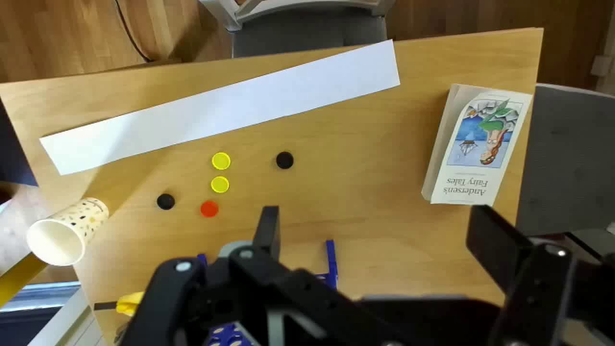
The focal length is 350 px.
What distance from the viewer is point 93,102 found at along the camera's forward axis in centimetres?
60.3

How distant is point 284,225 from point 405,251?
9.95 inches

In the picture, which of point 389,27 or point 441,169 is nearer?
point 441,169

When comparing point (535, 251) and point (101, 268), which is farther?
point (101, 268)

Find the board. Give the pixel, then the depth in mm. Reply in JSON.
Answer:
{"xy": [331, 269], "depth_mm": 669}

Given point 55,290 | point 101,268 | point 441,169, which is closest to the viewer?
point 441,169

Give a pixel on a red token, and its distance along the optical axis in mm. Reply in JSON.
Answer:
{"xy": [209, 208], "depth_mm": 681}

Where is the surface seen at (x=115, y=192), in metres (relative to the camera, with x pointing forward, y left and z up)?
(0.668, 0.367, -0.033)

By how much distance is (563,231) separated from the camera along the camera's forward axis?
3.336 ft

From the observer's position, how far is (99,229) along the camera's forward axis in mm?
696

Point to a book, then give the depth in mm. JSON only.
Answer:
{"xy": [475, 149], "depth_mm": 572}

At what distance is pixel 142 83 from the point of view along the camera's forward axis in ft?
1.94

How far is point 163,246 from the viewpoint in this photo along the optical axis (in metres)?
0.71

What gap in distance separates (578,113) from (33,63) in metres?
1.77

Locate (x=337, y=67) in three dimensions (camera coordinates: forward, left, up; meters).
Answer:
(0.583, -0.046, 0.178)

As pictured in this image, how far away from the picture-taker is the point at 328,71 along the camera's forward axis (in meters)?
0.58

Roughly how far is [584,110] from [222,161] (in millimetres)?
880

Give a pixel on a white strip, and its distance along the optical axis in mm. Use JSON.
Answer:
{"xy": [231, 108], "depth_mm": 608}

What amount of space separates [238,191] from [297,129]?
6.55 inches

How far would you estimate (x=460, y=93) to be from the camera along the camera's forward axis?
54.3cm

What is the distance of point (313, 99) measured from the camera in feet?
1.98
